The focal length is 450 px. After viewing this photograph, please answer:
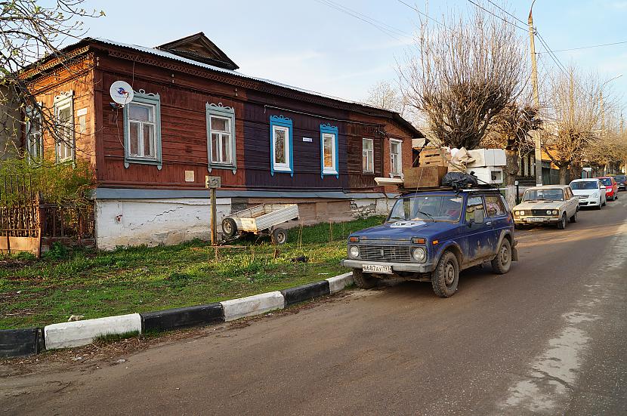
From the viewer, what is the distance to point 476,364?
4.31 m

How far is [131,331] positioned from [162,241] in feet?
25.3

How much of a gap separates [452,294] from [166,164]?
30.4 ft

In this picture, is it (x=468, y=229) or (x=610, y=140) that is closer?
(x=468, y=229)

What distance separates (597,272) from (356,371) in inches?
264

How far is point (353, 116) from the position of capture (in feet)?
67.6

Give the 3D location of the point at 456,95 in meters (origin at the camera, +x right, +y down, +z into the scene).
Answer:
(6.06, -4.77, 19.22)

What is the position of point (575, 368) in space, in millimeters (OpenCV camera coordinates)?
(2389, 1469, 4141)

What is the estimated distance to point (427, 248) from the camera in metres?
6.73

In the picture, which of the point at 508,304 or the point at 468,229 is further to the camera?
the point at 468,229

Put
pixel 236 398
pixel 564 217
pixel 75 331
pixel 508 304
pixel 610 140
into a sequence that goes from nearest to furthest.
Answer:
pixel 236 398 < pixel 75 331 < pixel 508 304 < pixel 564 217 < pixel 610 140

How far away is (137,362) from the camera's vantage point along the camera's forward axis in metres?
4.67

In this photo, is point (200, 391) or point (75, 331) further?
point (75, 331)

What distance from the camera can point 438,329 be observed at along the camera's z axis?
545 cm

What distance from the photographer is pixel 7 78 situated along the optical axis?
7.58m

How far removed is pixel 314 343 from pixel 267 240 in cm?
880

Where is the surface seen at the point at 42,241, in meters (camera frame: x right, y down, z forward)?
(-6.25, 0.77, 10.47)

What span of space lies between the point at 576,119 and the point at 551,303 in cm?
3427

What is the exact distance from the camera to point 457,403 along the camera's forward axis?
11.5ft

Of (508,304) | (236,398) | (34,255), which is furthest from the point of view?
(34,255)

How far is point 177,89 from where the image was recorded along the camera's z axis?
13641 millimetres

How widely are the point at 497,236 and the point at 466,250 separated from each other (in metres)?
1.45

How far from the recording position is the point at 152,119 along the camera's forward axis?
13055 mm
